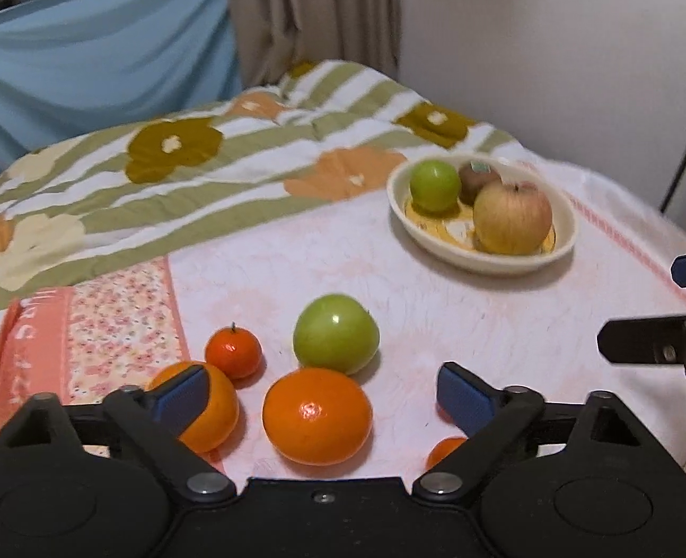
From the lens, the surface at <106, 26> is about 38.9 in away.
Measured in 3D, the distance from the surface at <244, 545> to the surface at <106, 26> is 60.7 in.
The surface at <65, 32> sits 35.8 in from the camera.
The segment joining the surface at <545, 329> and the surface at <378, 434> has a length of 6.4 in.
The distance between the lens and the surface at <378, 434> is 9.3 in.
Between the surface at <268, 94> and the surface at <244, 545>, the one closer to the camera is the surface at <244, 545>.
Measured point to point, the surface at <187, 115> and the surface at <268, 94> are 10.8 in apart.
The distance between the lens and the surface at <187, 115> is 44.1 in.
